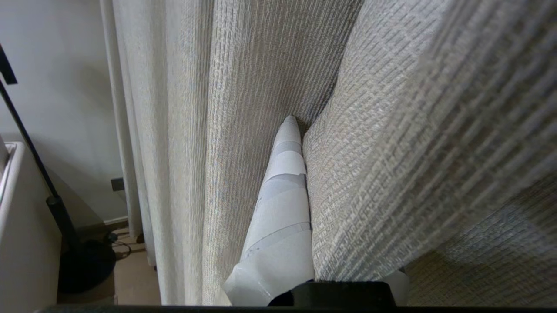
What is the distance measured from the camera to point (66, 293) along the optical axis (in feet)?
3.526

